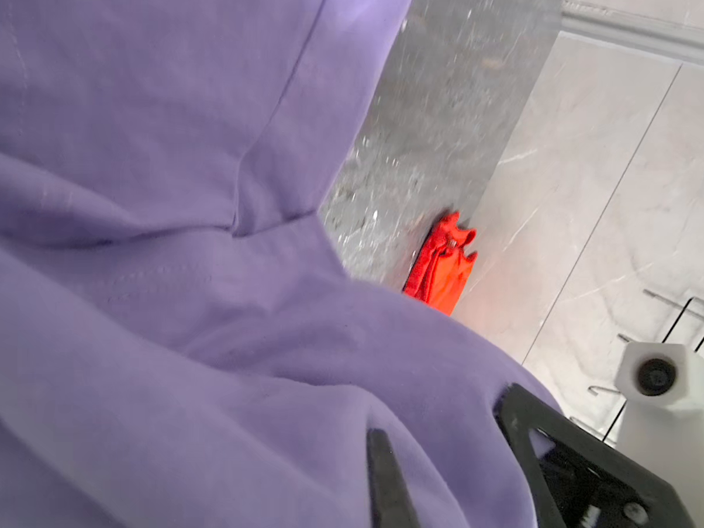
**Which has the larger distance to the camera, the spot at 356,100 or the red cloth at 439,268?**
the red cloth at 439,268

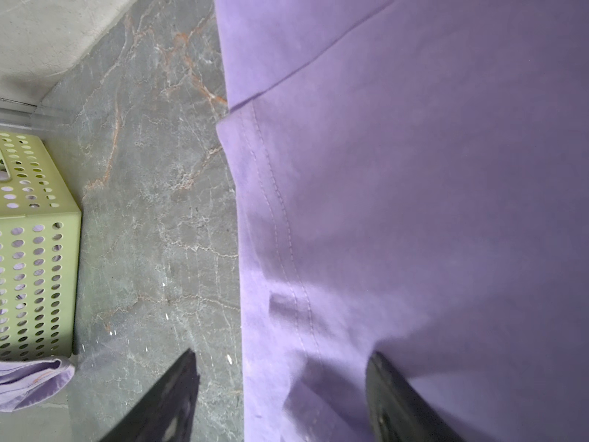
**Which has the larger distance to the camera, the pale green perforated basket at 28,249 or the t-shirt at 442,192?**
the pale green perforated basket

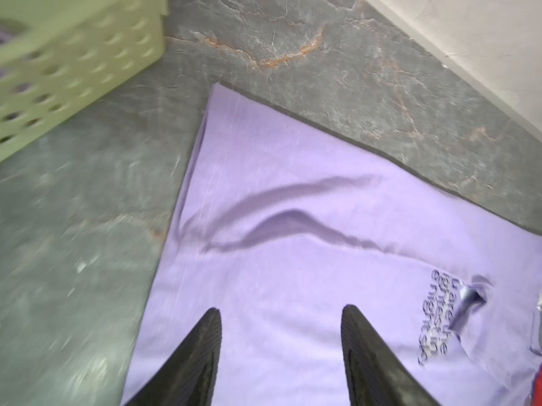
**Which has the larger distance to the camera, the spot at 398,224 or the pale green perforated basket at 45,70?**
the spot at 398,224

